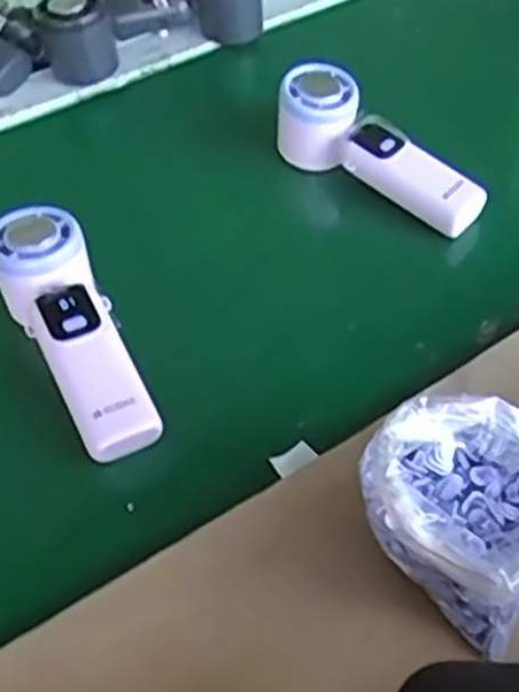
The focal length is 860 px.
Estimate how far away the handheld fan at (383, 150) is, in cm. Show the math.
Endpoints: (279, 84), (458, 237)
Real size: about 16.8 cm
Size in pixels = sqrt((458 - 279)^2 + (237 - 84)^2) = 235 px
Depth = focal length * real size / size in pixels = 860 * 16.8 / 235 = 61.5 cm
